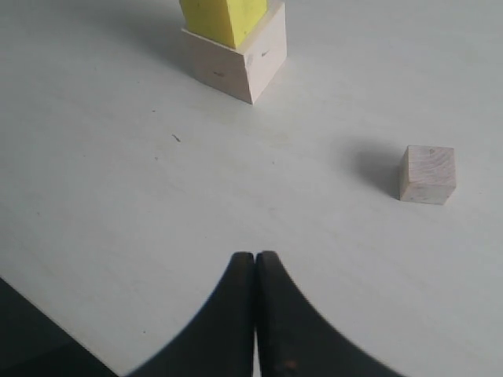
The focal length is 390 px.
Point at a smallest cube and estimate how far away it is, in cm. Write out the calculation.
Position in the image: (428, 166)
Opposite edges: (426, 202), (429, 147)
Apparent size = √((429 − 426)² + (202 − 147)²) = 55 px
Actual size ≈ 5.2 cm
Depth = focal length × actual size ÷ apparent size = 390 × 5.2 ÷ 55 = 36.9 cm
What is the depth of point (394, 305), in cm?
33.2
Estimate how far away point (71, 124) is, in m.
0.472
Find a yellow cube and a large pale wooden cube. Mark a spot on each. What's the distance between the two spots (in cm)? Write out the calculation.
Yellow cube: pixel (224, 21), depth ≈ 36.0 cm
Large pale wooden cube: pixel (241, 71), depth ≈ 40.5 cm
Gap in the image plane ≈ 3.7 cm
Depth gap = 40.5 − 36.0 = 4.5 cm
Straight-line distance = √(gap in the image plane² + depth gap²) = √(3.7² + 4.5²) = 5.8 cm
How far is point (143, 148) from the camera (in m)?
0.443
